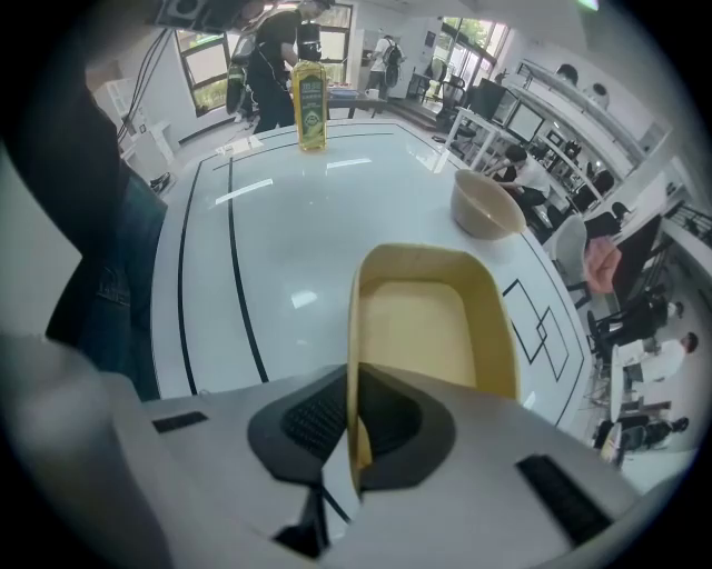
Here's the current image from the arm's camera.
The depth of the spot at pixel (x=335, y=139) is 29cm.
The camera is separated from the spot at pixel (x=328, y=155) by 25cm.
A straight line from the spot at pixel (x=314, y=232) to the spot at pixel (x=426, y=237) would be 13cm long.
